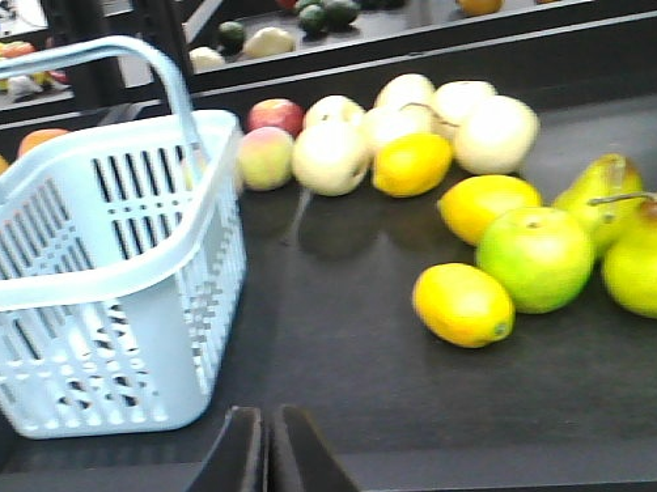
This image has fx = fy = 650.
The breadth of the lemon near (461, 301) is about 56 mm.
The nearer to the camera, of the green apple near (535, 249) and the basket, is the basket.
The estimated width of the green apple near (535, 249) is 69 mm.
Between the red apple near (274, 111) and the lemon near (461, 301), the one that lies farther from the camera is the red apple.
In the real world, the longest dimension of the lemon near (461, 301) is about 78 mm.
